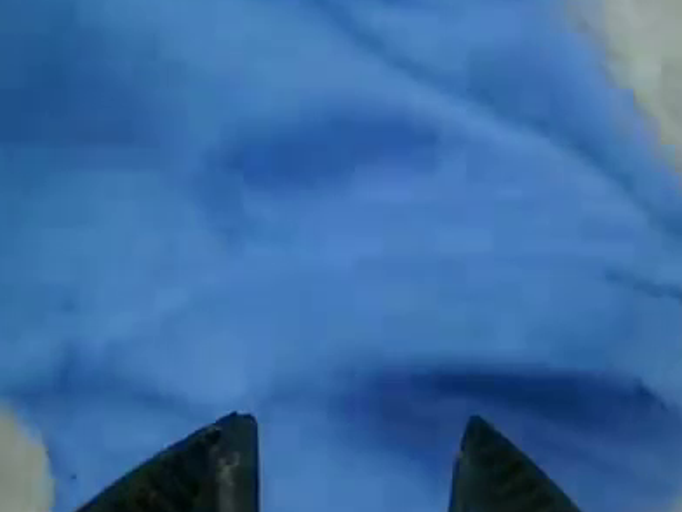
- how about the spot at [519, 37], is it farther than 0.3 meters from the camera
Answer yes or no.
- No
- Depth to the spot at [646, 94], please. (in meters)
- 0.173 meters
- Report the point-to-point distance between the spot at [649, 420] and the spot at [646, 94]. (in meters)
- 0.074 meters
